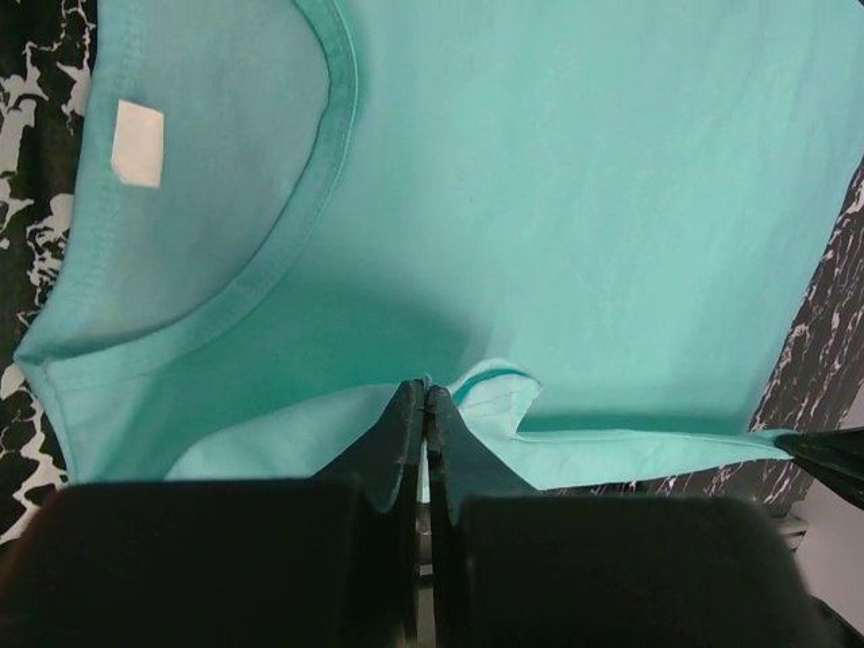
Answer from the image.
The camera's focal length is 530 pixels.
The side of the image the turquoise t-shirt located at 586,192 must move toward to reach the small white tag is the left.
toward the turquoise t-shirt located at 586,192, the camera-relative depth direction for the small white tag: farther
